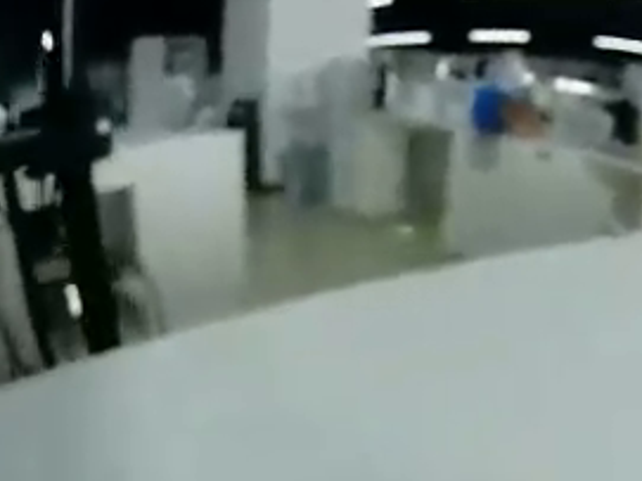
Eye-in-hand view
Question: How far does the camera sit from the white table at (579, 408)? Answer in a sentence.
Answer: In this image, the depth of the white table at (579, 408) is roughly 0.172 m.

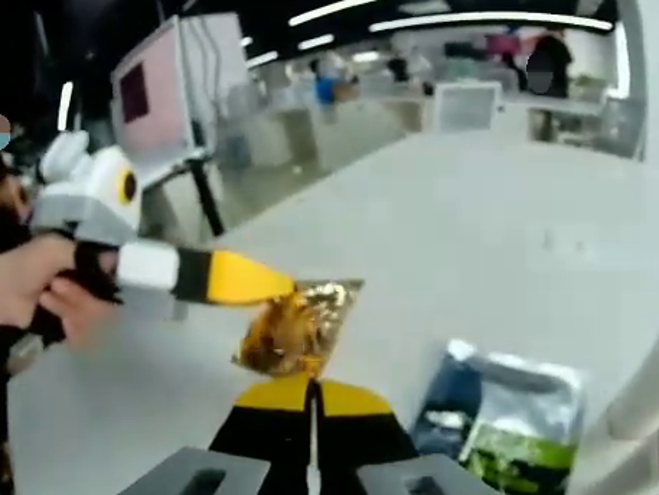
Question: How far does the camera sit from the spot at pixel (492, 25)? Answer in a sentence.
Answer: In this image, the depth of the spot at pixel (492, 25) is roughly 2.791 m.

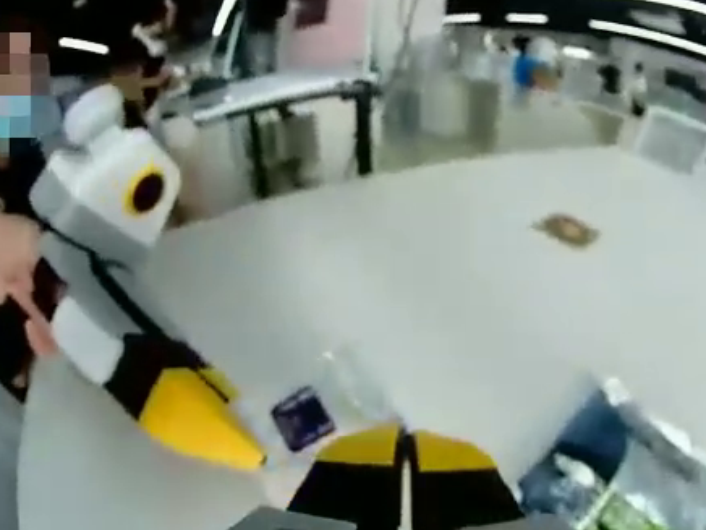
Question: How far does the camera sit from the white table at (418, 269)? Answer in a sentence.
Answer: In this image, the depth of the white table at (418, 269) is roughly 0.277 m.

